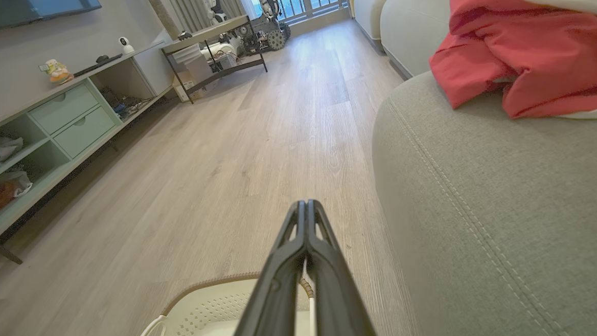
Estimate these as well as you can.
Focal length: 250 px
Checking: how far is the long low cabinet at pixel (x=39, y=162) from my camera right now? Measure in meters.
1.392 m
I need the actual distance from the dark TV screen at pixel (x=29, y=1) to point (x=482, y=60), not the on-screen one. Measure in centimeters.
253.1 cm
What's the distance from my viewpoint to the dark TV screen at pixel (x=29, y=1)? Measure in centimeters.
158.3 cm
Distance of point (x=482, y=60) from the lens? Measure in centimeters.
28.2 cm
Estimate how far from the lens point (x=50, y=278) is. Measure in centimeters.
94.1 cm
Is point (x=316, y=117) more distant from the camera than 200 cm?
No
